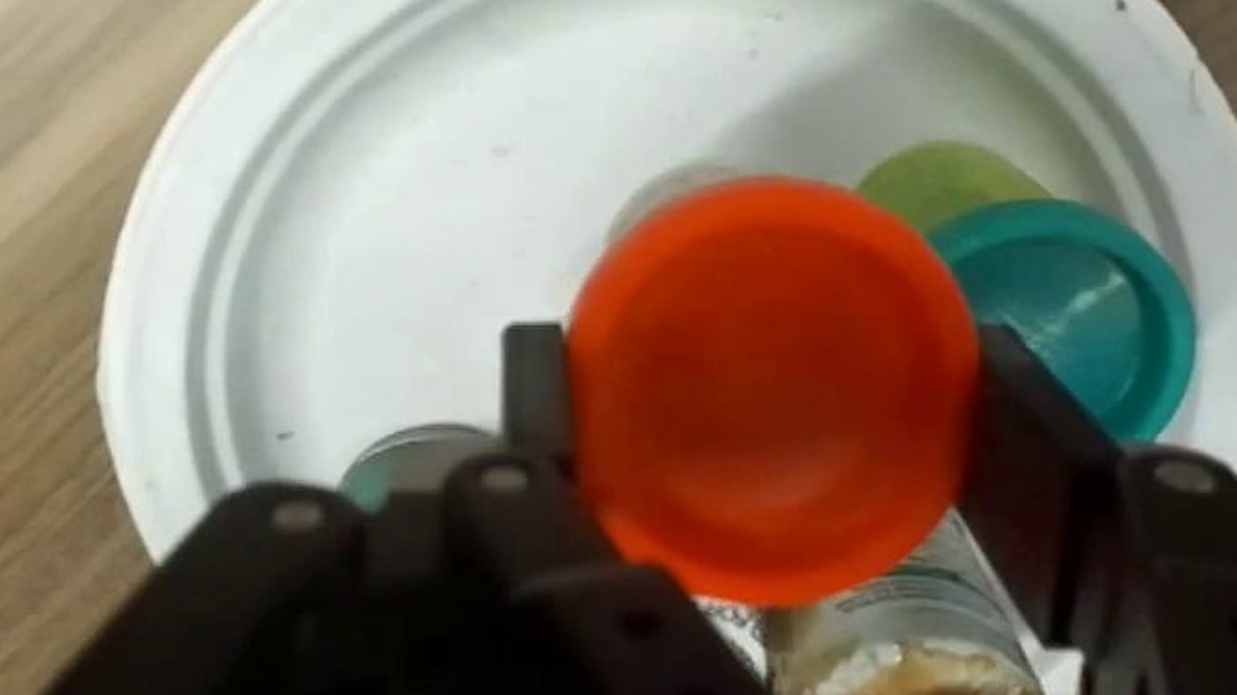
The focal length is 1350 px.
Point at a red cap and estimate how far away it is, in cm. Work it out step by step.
Position in the image: (769, 320)
Edge pixels: (772, 179), (772, 603)
Span in the image = 603 - 179 = 424 px
Physical span ≈ 5.1 cm
Distance from the camera = focal length × physical span / span in the image = 1350 × 5.1 / 424 = 16.2 cm
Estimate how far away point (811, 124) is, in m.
0.25
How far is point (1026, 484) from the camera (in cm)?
14.2
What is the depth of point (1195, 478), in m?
0.12
